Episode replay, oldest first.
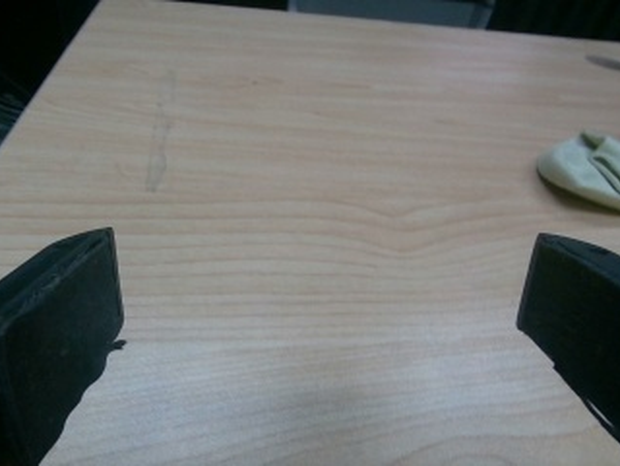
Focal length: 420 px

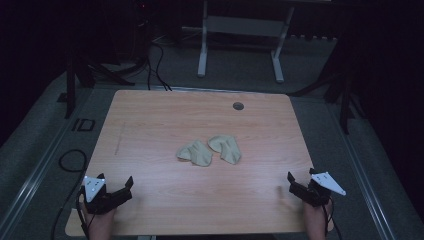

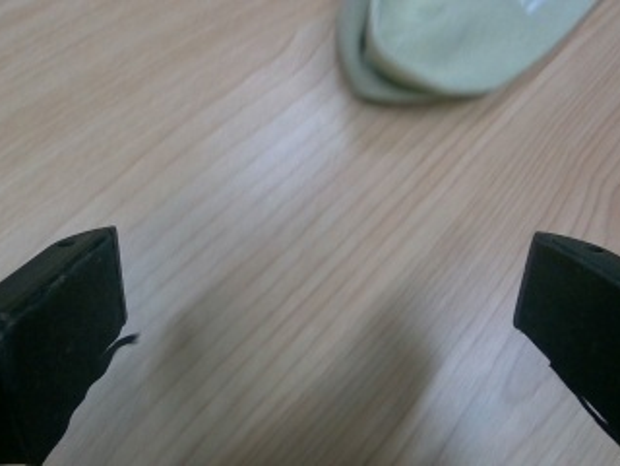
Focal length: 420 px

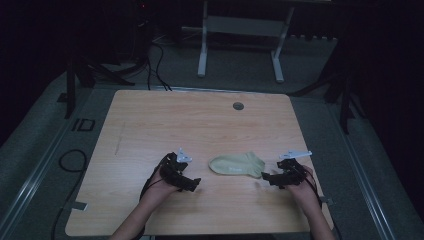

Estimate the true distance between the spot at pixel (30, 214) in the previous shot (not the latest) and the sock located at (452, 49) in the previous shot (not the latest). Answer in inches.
about 6.2in

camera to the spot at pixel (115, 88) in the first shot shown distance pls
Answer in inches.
about 11.0in

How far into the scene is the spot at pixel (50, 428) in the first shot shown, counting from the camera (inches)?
about 2.5in

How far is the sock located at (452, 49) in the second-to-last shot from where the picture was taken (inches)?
about 6.3in

